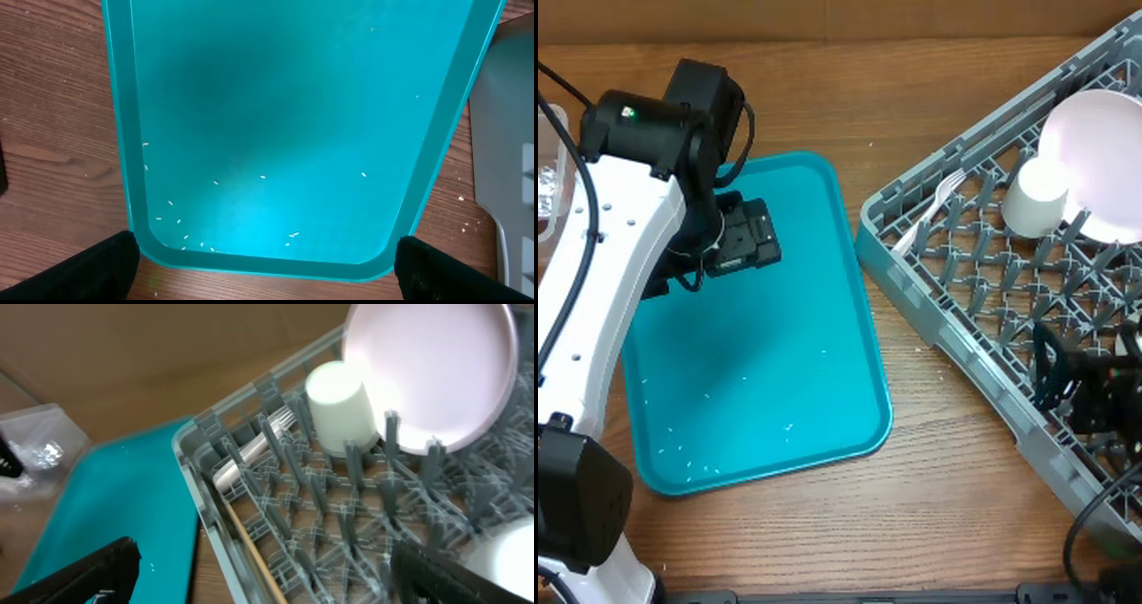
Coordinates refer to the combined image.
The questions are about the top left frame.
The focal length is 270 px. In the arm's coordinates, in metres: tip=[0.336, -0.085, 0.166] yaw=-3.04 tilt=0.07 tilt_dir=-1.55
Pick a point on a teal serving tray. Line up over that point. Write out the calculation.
Teal serving tray: pixel (267, 99)
Where the gripper would land: (266, 118)
Offset right in the picture ~ 0.001 m
Offset up in the picture ~ 0.017 m
Picture right, in the arm's axes = (cos(yaw), sin(yaw)) = (cos(-3.04), sin(-3.04)) = (-0.995, -0.101)
Picture up, in the arm's axes = (-sin(yaw), cos(yaw)) = (0.101, -0.995)
Move = offset right * picture right + offset up * picture up = 0.001 * (-0.995, -0.101) + 0.017 * (0.101, -0.995) = (0.001, -0.017) m
New position = tip + move = (0.336, -0.085) + (0.001, -0.017) = (0.337, -0.102) m
Length of the move = sqrt(0.001**2 + (-0.017)**2) = 0.017 m
Lined up already (within 0.02 m)? 0.017 < 0.02, so yes
